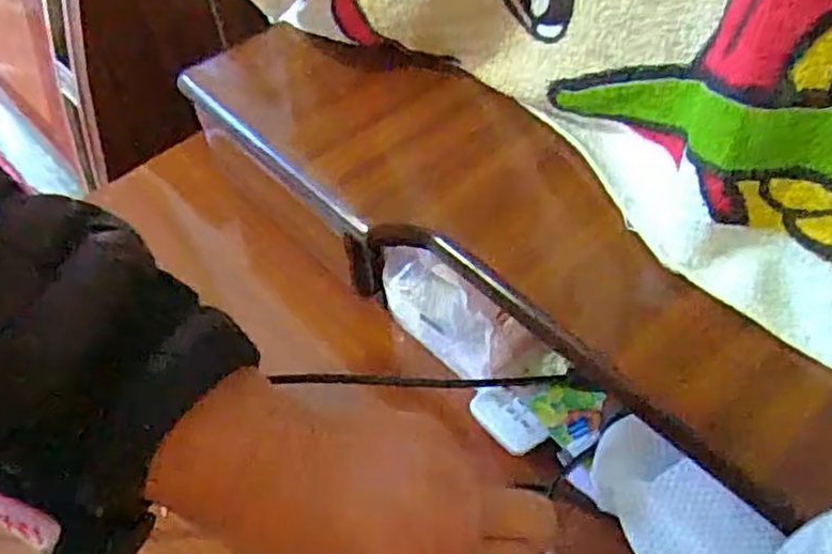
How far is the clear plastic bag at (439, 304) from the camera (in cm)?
44.5
